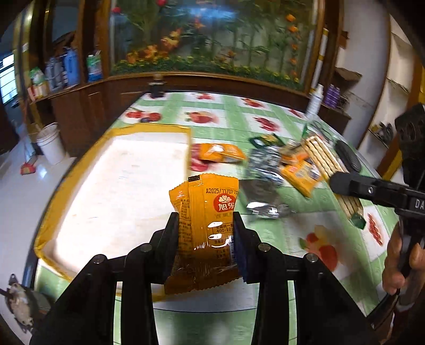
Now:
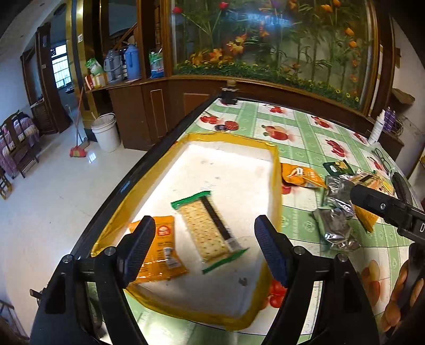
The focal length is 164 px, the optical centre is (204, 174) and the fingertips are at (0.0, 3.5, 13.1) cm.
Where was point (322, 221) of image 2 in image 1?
[243, 191]
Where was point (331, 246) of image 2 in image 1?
[256, 214]
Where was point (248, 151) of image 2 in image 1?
[165, 136]
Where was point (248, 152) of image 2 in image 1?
[165, 138]
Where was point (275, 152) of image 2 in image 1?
[189, 134]
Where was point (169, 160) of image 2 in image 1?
[94, 156]
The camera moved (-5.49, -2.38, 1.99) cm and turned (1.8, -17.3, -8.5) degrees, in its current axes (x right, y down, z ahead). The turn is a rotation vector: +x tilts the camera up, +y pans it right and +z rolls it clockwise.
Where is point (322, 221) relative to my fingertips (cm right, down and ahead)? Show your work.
Same point in image 1: (243, 191)
Lens distortion: too large to triangulate
Depth ~ 18.6 cm
Right of the camera ~ 17.1 cm
Down from the camera ~ 6.9 cm
From the fingertips = (right, down, depth) - fingertips = (17.1, 6.9, 18.6) - (0.0, 3.5, 13.1) = (17.1, 3.4, 5.5) cm
Between the fingers? no
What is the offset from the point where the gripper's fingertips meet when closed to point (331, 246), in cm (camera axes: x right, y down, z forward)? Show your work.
Same point in image 1: (256, 214)
Lens distortion: too large to triangulate
Depth ~ 15.2 cm
Right of the camera ~ 16.7 cm
Down from the camera ~ 9.5 cm
From the fingertips = (right, down, depth) - fingertips = (16.7, 9.5, 15.2) - (0.0, 3.5, 13.1) = (16.7, 6.0, 2.1) cm
Between the fingers? no
